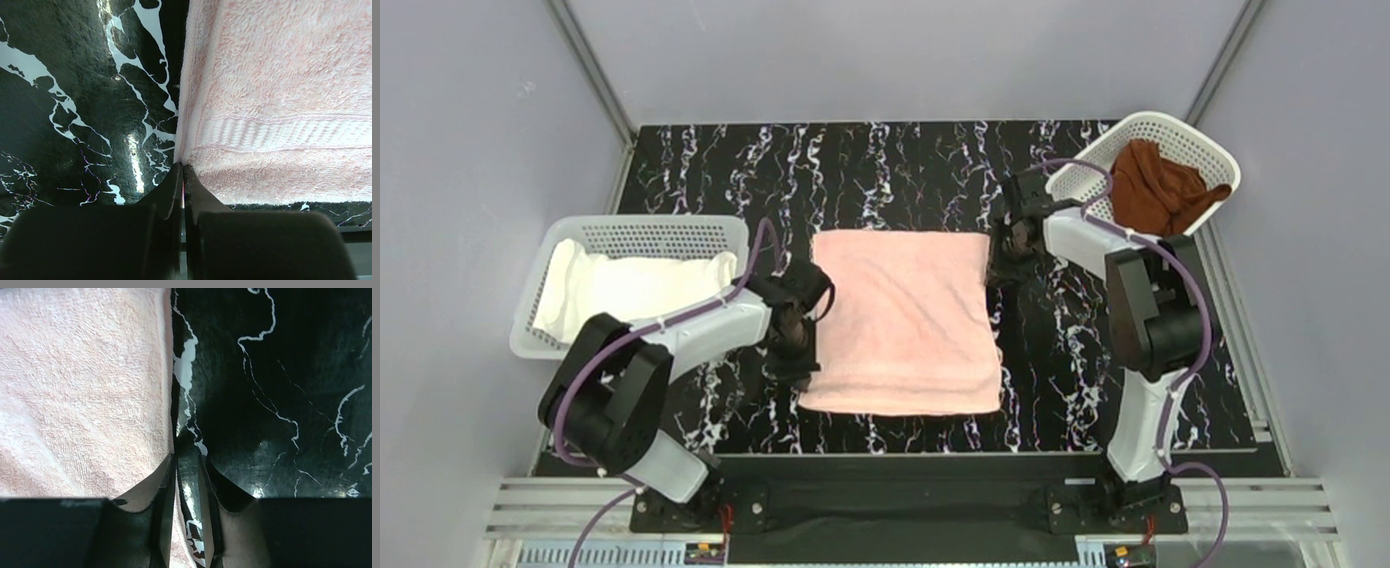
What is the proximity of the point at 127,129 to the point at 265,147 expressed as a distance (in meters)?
0.08

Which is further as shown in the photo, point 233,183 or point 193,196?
point 233,183

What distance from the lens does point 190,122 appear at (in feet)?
0.41

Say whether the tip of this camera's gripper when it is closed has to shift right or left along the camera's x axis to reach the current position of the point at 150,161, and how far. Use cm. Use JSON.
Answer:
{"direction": "left", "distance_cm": 2.2}

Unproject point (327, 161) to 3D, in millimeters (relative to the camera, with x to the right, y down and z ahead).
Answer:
(95, 13, 153)

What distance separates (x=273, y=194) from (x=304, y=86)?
0.08m

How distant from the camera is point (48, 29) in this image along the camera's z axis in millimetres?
91

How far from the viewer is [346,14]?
0.306 feet

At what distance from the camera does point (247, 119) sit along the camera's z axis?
0.12m

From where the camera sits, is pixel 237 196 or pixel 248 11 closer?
pixel 248 11

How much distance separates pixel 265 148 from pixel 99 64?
104mm

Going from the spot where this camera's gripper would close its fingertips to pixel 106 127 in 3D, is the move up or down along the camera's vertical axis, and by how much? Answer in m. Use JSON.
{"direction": "up", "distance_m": 0.027}

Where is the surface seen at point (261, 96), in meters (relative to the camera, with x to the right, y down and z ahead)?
(0.038, -0.023, 0.116)

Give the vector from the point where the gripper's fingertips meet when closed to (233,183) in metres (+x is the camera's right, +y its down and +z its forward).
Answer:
(0.034, 0.009, 0.007)

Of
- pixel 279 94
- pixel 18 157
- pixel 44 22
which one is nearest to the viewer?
pixel 44 22

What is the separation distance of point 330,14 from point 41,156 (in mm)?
168

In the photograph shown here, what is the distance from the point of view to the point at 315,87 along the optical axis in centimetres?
11.5

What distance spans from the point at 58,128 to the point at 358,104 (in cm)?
16.6

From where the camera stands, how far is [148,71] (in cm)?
10.6

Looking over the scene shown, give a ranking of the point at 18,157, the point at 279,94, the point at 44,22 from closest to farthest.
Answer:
the point at 44,22 < the point at 279,94 < the point at 18,157

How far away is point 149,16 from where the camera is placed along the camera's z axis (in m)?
0.09

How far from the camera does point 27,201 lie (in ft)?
0.56

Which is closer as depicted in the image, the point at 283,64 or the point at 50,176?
the point at 283,64

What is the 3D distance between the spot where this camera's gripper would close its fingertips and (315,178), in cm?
9.4

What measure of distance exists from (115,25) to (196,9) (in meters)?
0.03

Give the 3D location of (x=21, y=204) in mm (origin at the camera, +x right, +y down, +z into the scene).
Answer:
(-127, 48, 172)

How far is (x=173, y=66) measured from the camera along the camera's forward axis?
0.10 metres
